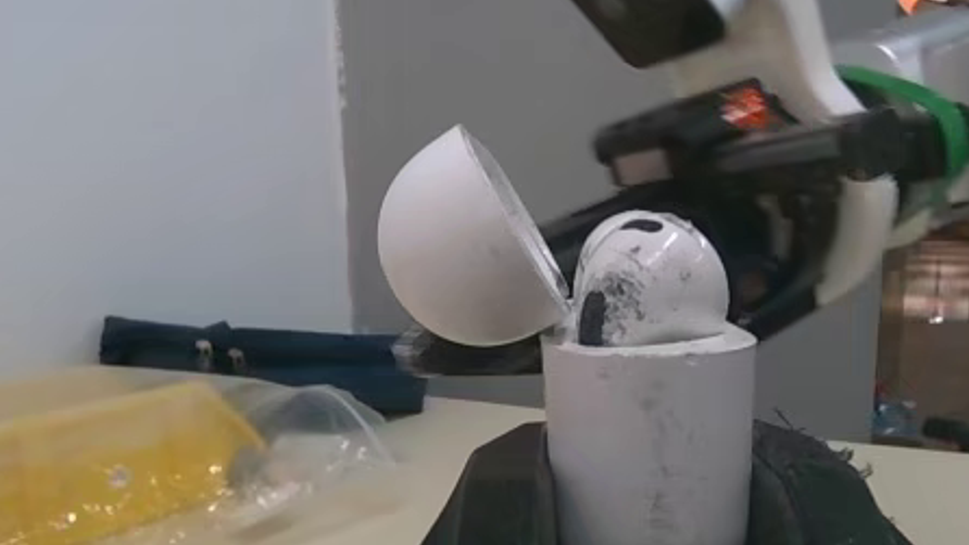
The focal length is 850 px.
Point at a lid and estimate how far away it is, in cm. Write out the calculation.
Position in the image: (468, 265)
Edges: (409, 163), (512, 341)
Apparent size = √((512 - 409)² + (341 - 163)²) = 206 px
True size ≈ 2.2 cm
Distance from the camera = focal length × true size / apparent size = 850 × 2.2 / 206 = 9.1 cm
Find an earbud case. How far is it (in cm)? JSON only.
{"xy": [646, 485], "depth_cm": 7.8}
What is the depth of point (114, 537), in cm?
43.9
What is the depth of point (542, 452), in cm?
8.7
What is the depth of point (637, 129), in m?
0.214
